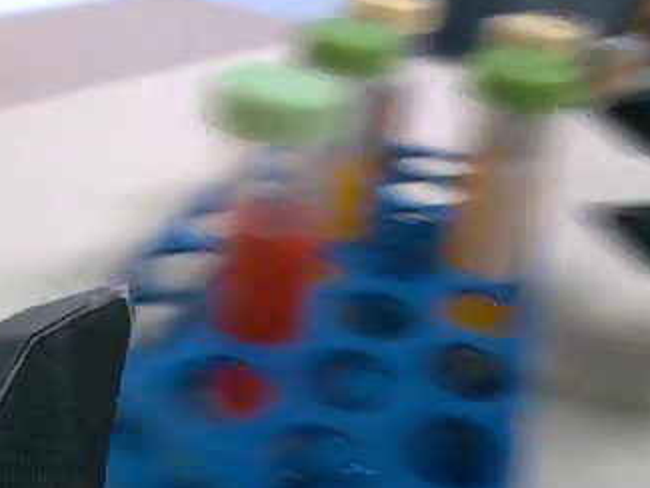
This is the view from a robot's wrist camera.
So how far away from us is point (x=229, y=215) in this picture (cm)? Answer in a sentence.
Relative to the camera, point (x=229, y=215) sits at a depth of 22.0 centimeters.
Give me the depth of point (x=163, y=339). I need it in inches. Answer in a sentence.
Seen from the camera, point (x=163, y=339) lies at a depth of 9.2 inches.
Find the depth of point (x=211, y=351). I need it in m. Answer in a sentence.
From the viewpoint of this photo, point (x=211, y=351) is 0.226 meters away.
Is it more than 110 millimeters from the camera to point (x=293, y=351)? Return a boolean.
true
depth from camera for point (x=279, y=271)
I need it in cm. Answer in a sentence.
The distance between the lens and point (x=279, y=271) is 22.6 centimeters.
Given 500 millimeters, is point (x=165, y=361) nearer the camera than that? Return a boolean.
true
